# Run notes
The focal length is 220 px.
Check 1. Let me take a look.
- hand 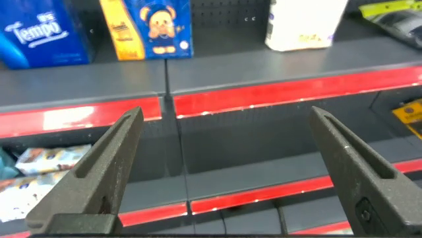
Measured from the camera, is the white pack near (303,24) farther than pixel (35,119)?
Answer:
Yes.
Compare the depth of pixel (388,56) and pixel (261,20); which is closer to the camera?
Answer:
Pixel (388,56).
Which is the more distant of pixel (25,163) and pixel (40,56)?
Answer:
Pixel (25,163).
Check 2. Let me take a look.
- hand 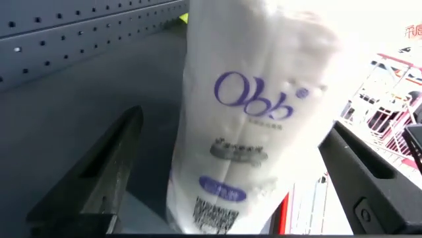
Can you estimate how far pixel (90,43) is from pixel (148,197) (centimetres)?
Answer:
25 cm.
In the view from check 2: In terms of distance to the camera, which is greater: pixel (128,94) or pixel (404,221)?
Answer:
Pixel (128,94).
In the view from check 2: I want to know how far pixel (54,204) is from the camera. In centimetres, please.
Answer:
7 cm.
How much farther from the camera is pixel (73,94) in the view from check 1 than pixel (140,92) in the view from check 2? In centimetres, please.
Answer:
10 cm.
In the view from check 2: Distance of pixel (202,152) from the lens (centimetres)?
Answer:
10 cm.
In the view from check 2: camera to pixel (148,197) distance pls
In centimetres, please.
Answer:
17 cm.
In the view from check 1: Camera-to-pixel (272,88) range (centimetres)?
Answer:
40 cm.
